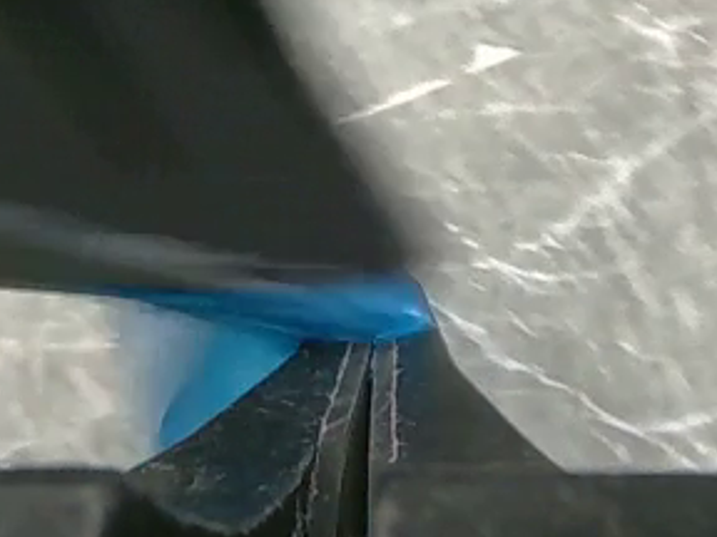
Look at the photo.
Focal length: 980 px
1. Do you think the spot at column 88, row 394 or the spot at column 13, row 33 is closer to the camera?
the spot at column 13, row 33
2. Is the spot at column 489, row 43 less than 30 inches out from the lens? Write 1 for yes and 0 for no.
1
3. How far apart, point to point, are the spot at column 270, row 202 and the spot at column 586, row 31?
16.9 inches
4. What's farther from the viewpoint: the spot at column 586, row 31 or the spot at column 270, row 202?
the spot at column 586, row 31
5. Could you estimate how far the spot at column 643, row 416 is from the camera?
18.4 inches
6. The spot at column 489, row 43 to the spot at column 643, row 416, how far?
7.8 inches
